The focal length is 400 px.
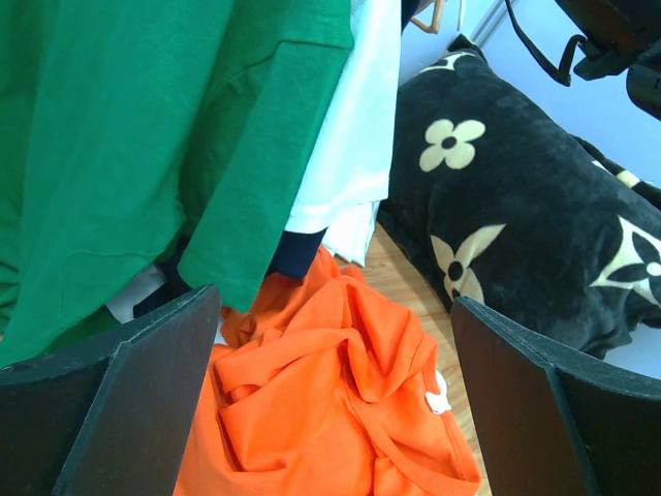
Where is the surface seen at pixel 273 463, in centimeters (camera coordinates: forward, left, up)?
(23.2, 3.7, -12.3)

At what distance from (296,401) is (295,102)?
18.9 cm

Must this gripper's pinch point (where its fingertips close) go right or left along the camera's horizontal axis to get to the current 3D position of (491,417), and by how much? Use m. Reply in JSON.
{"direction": "right", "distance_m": 0.043}

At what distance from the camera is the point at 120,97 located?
20.7 centimetres

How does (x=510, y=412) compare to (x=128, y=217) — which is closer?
(x=510, y=412)

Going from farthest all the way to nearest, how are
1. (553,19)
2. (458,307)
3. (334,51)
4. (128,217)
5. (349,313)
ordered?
(553,19) > (349,313) > (128,217) > (334,51) > (458,307)

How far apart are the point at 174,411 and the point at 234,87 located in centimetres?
16.7

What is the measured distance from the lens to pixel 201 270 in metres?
0.222

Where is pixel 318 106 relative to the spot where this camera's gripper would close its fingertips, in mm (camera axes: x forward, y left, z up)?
(44, 8, 88)

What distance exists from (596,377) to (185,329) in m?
0.102

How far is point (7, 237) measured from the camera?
0.319 m

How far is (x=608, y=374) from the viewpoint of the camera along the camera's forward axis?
7.7 centimetres

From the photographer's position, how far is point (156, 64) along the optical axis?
19.9 centimetres

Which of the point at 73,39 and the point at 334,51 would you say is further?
the point at 73,39

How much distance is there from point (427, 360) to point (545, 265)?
12.01 inches

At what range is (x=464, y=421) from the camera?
540 mm

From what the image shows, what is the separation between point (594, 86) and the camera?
2.448 feet

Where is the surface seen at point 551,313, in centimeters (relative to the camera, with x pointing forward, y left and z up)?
(56.1, -30.0, -8.7)

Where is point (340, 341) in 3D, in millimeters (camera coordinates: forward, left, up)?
(296, -3, -66)

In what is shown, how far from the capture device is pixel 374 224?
2.478ft

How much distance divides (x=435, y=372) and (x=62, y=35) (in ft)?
1.191

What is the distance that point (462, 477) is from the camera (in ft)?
0.908

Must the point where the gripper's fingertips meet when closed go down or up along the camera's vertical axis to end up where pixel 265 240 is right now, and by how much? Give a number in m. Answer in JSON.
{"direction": "up", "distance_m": 0.025}

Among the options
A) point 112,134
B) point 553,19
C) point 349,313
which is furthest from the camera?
point 553,19

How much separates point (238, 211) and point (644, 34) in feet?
0.757

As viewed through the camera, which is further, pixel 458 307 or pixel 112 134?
pixel 112 134

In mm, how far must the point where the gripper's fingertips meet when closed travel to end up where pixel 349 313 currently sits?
184
